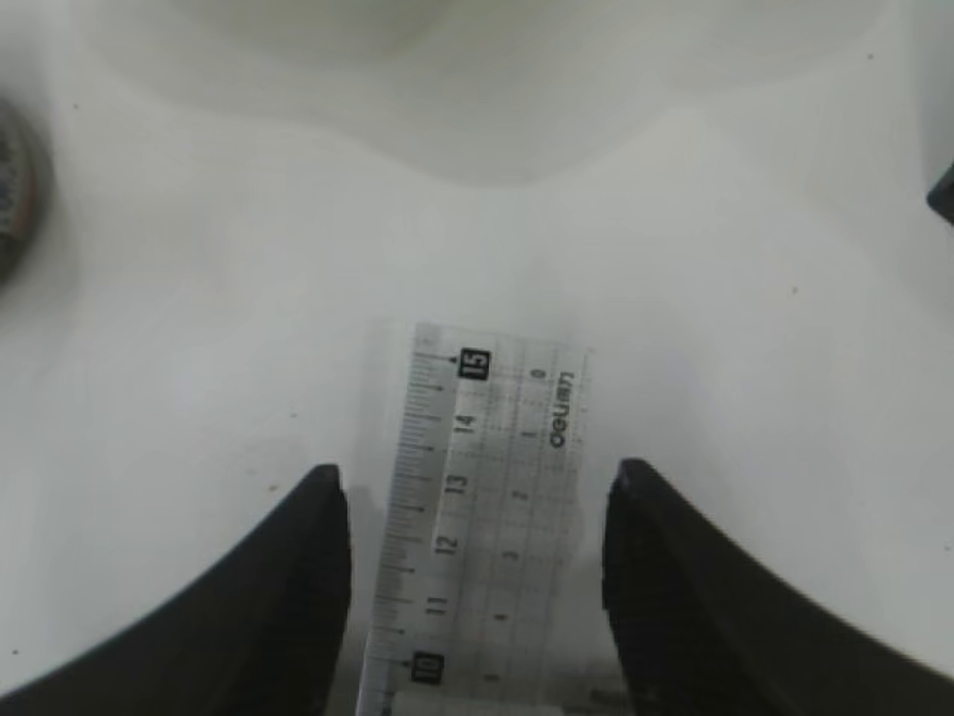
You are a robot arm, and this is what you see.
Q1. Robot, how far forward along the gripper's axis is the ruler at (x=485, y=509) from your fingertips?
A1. 0.6 cm

